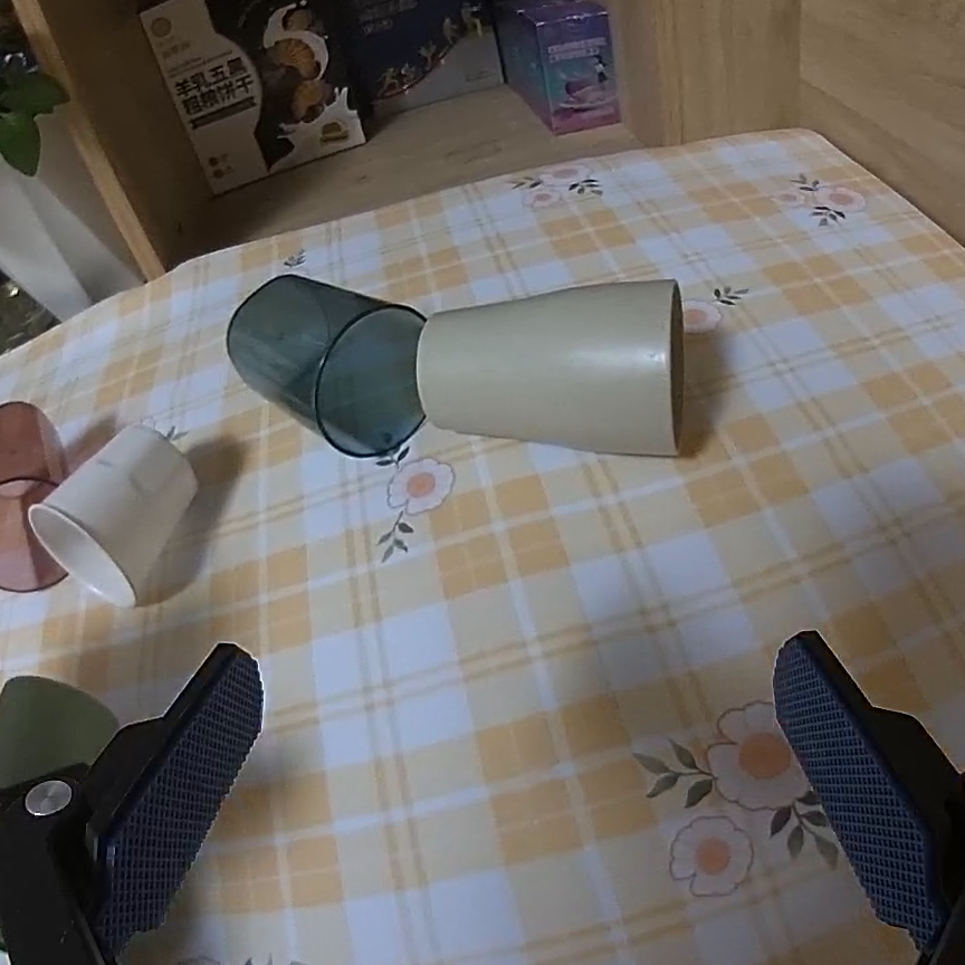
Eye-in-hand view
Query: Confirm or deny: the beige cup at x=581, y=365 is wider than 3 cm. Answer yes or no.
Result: yes
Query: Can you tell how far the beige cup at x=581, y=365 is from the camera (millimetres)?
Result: 252 mm or so.
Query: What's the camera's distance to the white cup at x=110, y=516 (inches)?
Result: Roughly 9.9 in from the viewpoint.
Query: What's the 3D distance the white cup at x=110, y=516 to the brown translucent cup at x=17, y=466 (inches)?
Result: Estimated: 3.0 in.
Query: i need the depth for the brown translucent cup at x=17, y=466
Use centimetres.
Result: Somewhere near 27.0 cm.
